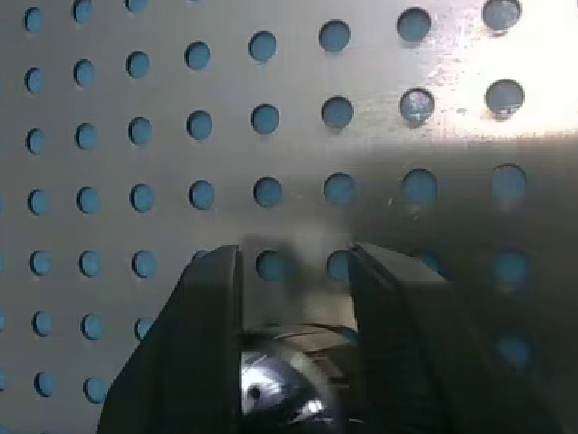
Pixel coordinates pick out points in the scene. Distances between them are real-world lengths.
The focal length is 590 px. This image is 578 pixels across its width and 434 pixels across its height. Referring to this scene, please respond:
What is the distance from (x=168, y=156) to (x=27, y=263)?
5.3 cm

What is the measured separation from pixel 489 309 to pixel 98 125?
0.102 meters

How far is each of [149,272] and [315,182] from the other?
4.8 centimetres

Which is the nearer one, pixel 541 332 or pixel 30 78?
pixel 541 332

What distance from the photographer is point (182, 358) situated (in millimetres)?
69

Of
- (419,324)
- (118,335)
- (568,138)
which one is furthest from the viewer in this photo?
(118,335)

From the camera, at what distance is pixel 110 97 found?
14.7 centimetres

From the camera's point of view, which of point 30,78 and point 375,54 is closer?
point 375,54

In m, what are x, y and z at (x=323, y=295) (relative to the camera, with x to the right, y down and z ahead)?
(0.007, 0.017, 0.131)

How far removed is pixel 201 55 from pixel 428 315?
0.090 m

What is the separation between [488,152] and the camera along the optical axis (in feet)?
0.399

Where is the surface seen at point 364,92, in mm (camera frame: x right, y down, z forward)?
(16, -27, 129)

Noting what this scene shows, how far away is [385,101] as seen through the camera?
0.128m

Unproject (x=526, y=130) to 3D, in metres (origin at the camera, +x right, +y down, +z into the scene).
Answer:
(0.046, -0.017, 0.119)

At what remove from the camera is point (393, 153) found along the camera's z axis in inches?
5.01

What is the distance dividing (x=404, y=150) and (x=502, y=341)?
43mm

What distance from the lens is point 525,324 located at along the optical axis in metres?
0.120

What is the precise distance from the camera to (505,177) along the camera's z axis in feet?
0.395

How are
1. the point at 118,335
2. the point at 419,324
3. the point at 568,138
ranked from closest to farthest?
the point at 419,324 → the point at 568,138 → the point at 118,335

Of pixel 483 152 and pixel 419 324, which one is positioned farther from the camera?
pixel 483 152

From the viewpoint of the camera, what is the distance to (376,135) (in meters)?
0.128

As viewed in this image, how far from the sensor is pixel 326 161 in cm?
13.2
